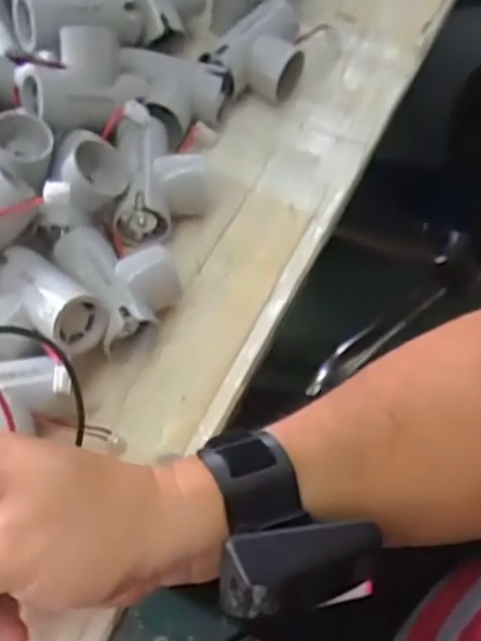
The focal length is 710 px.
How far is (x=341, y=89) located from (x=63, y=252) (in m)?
0.240

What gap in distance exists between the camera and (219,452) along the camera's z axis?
0.305 metres

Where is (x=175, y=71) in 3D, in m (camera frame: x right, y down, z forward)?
(-0.043, -0.152, 0.495)

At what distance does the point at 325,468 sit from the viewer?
0.310m

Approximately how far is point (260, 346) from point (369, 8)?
305 millimetres

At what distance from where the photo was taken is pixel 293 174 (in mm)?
504

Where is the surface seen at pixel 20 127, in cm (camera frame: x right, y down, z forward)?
(-13.1, -10.9, 44.3)

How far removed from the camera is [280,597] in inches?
10.15

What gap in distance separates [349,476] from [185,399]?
123mm

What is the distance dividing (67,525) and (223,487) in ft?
0.224

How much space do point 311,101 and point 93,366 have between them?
0.844ft

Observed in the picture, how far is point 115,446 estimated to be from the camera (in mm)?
370

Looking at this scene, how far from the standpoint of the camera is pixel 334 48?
1.832 ft

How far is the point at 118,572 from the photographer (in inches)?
10.74

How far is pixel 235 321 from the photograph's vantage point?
0.433 meters

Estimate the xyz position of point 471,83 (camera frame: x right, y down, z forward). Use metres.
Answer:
(0.220, -0.217, 0.769)

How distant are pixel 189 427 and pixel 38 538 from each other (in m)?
0.143

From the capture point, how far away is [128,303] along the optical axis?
0.393 meters
